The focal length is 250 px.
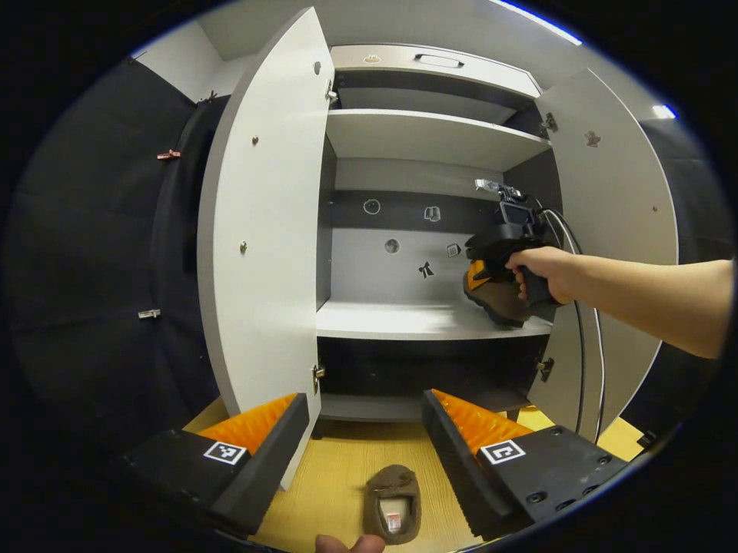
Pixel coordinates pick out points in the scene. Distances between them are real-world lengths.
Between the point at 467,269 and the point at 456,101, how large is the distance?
1.773 feet

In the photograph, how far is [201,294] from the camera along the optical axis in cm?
13.3

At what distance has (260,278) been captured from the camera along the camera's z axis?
0.657 ft

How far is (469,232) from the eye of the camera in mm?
642

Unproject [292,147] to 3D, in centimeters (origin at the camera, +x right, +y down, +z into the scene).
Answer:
(-8.7, -16.9, 23.6)

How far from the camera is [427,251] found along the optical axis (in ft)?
2.13

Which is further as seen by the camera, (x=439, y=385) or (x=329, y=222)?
(x=329, y=222)

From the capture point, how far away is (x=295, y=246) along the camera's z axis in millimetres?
287

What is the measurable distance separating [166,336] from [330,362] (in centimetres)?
72.3

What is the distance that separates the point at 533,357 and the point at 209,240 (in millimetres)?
590

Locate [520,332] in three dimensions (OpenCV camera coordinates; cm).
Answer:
(27.7, 11.6, 37.6)

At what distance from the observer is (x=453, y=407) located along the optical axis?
4.41 inches

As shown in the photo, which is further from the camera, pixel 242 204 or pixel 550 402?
pixel 550 402

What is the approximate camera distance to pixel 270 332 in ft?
0.71

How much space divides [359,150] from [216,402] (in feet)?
3.08

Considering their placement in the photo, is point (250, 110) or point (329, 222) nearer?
point (250, 110)

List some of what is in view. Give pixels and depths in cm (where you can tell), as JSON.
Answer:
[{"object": "open shoe cabinet", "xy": [427, 134], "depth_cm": 44.5}, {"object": "floor", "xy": [335, 491]}]

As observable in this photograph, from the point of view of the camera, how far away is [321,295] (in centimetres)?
53.2
